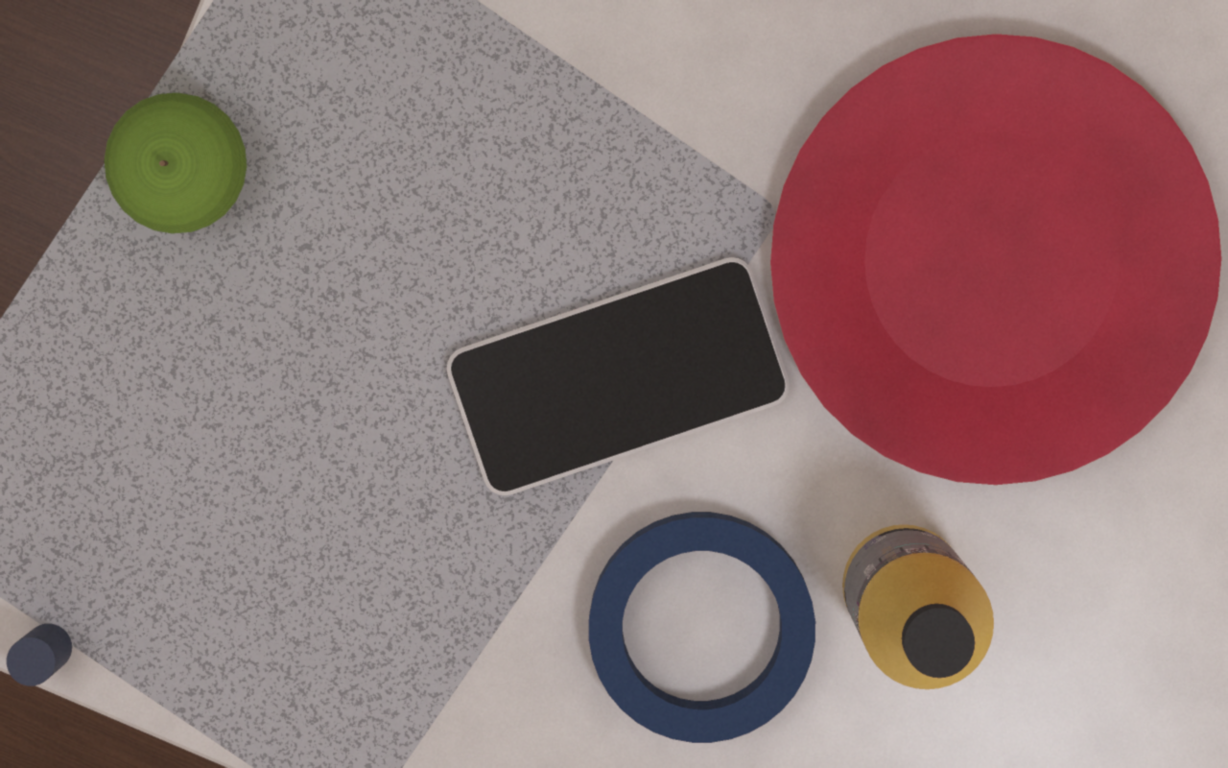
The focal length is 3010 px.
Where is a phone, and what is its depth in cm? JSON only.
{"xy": [618, 376], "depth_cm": 143.3}
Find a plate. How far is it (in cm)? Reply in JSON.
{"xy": [996, 259], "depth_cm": 143.2}
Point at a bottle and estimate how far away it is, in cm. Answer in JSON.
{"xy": [917, 607], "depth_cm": 129.4}
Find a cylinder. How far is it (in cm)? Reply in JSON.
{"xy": [38, 654], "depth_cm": 141.0}
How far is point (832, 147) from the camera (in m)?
1.417
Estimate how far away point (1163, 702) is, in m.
1.451
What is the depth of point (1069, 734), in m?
1.453
